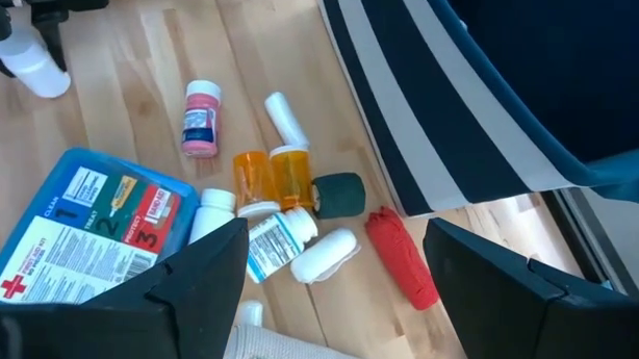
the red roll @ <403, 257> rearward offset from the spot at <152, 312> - 12.8 inches
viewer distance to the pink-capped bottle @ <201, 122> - 14.3 inches
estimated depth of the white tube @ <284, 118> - 16.0 inches
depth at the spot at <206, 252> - 3.1 inches
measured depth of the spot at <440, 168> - 11.8 inches
